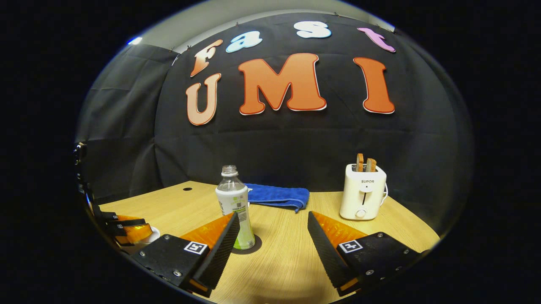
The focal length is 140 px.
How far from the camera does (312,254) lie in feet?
0.667

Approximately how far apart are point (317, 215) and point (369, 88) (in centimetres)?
54.1

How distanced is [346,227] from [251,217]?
0.352m

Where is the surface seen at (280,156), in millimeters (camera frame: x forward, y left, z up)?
(530, -36, -2)

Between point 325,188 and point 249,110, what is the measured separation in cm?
48.6

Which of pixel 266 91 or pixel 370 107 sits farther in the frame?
pixel 266 91

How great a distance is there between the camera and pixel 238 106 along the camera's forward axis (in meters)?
0.536

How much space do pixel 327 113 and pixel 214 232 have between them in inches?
19.45

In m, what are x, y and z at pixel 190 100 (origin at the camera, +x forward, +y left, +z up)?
(0.633, 0.479, 0.372)

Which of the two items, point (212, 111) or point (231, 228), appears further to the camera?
point (212, 111)

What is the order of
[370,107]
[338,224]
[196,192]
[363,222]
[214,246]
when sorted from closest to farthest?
1. [214,246]
2. [338,224]
3. [363,222]
4. [370,107]
5. [196,192]

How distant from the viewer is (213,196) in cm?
53.3

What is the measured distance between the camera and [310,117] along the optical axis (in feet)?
1.510

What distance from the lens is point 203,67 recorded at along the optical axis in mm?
590

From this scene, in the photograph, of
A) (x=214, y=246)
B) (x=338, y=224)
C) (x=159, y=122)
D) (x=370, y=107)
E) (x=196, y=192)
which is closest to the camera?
(x=214, y=246)

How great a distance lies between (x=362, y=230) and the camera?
0.243m

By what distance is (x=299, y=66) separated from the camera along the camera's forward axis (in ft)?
1.401

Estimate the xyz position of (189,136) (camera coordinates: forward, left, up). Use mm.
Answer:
(660, 464, 125)

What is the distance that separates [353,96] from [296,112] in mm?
237

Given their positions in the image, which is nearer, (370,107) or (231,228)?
(231,228)

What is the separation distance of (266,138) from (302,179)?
0.236 m

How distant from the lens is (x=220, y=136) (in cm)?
59.5

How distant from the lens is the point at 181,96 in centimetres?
65.3
